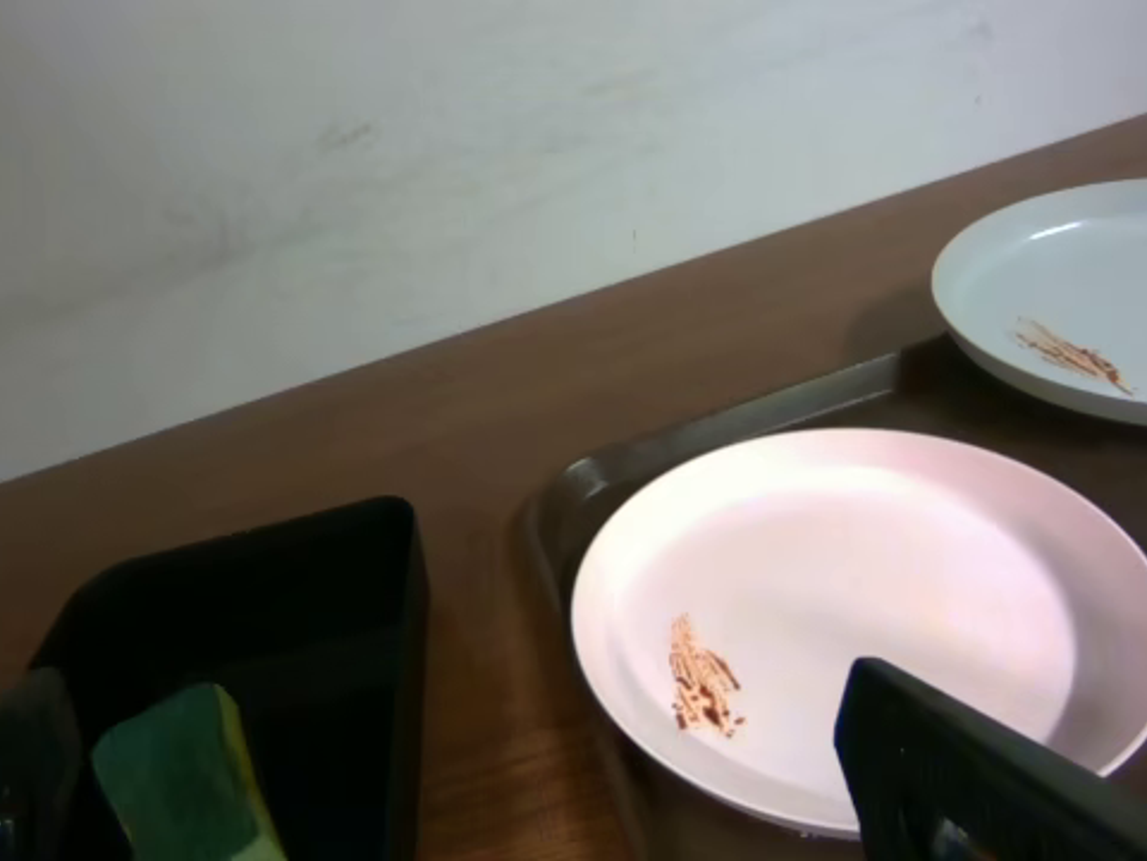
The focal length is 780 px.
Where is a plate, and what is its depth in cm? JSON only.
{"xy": [825, 548], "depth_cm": 31.6}
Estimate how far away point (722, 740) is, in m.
0.261
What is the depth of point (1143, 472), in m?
0.301
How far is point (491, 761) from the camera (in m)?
0.288
